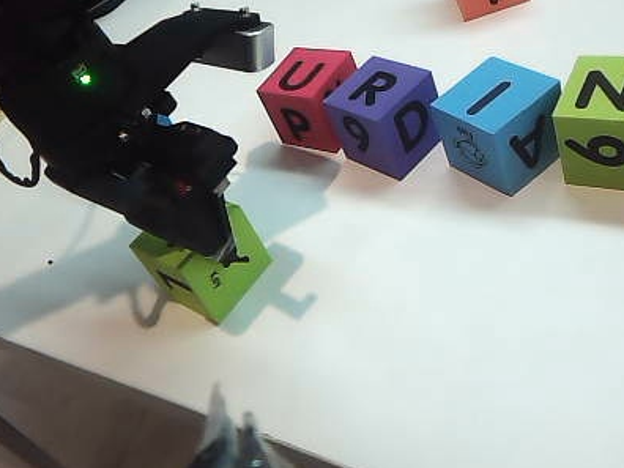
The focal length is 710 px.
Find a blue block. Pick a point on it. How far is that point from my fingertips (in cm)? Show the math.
Where the fingertips would meet: at (234, 436), depth ≈ 9.6 cm
Blue block: at (494, 117), depth ≈ 38.4 cm
Forward = object depth - fingertip depth = 38.4 - 9.6 = 28.8 cm
Right of the fingertips ≈ 11.2 cm
Down from the fingertips ≈ -5.9 cm
Total distance = sqrt(forward^2 + right^2 + down^2) = sqrt(28.8^2 + 11.2^2 + (-5.9)^2) = 31.5 cm
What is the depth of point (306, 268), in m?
0.42
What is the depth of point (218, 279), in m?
0.41
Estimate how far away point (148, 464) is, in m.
1.25
